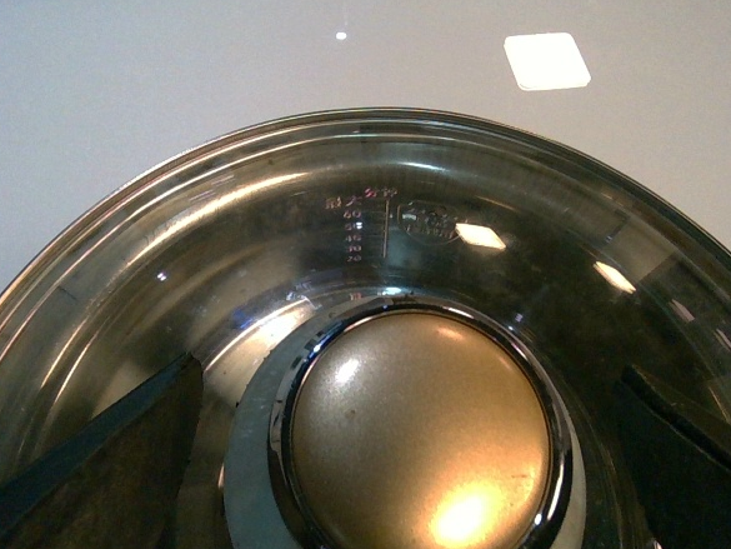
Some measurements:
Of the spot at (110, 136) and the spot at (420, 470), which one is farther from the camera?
spot at (110, 136)
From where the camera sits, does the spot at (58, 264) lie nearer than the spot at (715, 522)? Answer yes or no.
no
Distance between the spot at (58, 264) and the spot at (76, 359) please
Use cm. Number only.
3.0
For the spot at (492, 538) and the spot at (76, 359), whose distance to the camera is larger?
spot at (76, 359)
